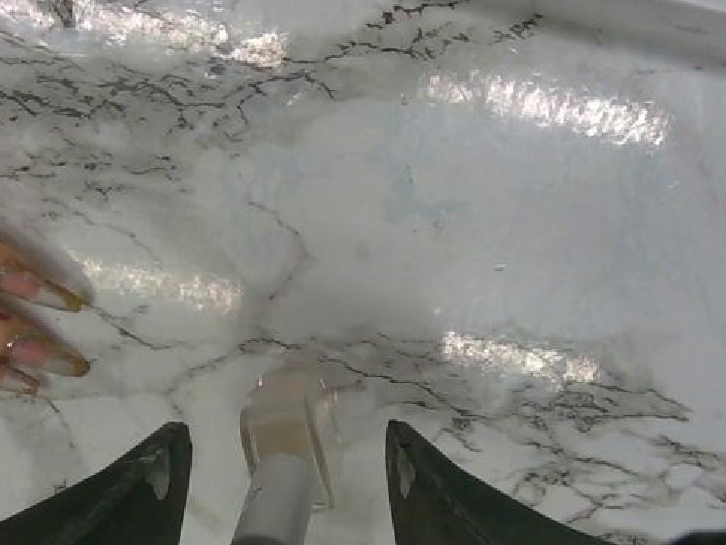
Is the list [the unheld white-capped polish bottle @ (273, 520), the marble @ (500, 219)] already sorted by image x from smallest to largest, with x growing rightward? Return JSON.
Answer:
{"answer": "yes"}
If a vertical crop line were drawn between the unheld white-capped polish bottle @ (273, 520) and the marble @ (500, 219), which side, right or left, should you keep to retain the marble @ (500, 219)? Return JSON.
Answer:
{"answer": "right"}
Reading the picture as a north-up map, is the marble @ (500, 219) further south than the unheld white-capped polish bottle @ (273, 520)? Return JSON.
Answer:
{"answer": "no"}
